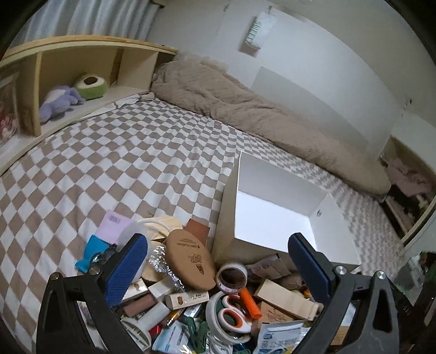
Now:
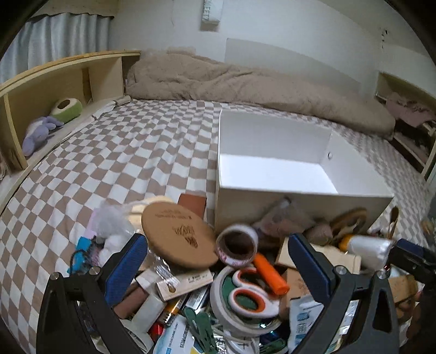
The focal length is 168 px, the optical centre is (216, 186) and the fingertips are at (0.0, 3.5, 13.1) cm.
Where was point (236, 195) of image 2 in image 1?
[241, 244]
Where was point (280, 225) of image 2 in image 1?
[266, 270]
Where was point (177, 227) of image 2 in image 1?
[191, 255]
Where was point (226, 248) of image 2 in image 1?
[221, 277]
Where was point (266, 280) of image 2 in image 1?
[246, 306]
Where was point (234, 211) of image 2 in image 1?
[235, 254]
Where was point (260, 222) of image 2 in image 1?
[252, 265]
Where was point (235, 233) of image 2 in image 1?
[232, 268]
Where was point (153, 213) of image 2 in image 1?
[176, 241]
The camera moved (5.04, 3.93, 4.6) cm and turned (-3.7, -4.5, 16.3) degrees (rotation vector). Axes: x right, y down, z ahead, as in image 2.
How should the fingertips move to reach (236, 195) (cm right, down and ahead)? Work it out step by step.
Same point in image 1: (241, 244)
Lens distortion: too large to triangulate
Estimated depth ≈ 16.3 cm
Right of the camera = (x - centre x) * depth / focal length = (236 - 216) * 16.3 / 168 = 1.9 cm
Down from the camera = (y - centre y) * depth / focal length = (195 - 186) * 16.3 / 168 = 0.9 cm
From the fingertips = (right, down, depth) - fingertips = (1.9, 0.9, 16.3) - (0.0, 3.5, 13.1) = (1.9, -2.6, 3.2) cm
Between the fingers? no
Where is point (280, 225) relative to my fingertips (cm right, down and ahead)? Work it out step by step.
Same point in image 1: (266, 270)
Lens distortion: too large to triangulate
Estimated depth ≈ 17.6 cm
Right of the camera ≈ 7.2 cm
Down from the camera ≈ 4.4 cm
From the fingertips = (right, down, depth) - fingertips = (7.2, 4.4, 17.6) - (0.0, 3.5, 13.1) = (7.2, 0.9, 4.5) cm
Between the fingers? no
